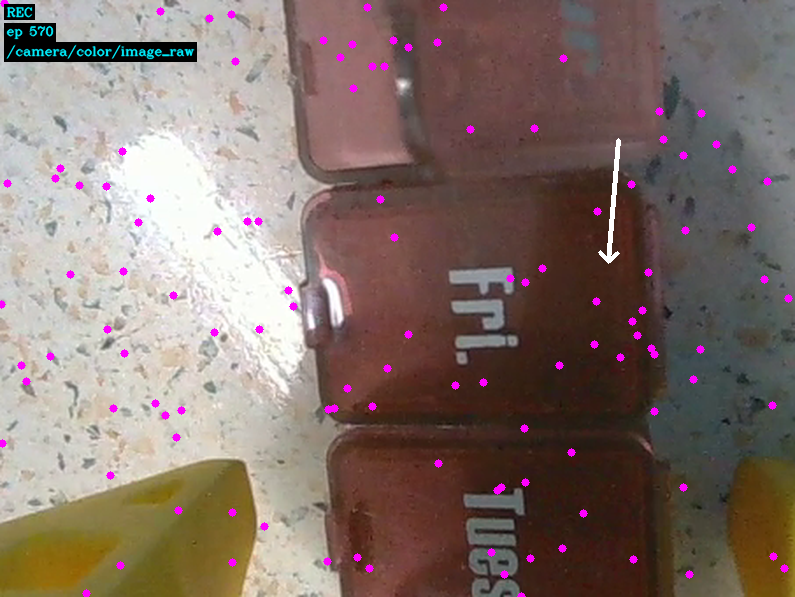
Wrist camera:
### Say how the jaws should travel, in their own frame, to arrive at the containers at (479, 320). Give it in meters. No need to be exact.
0.00 m to the left, 0.03 m up and 0.00 m back from the fingertips.

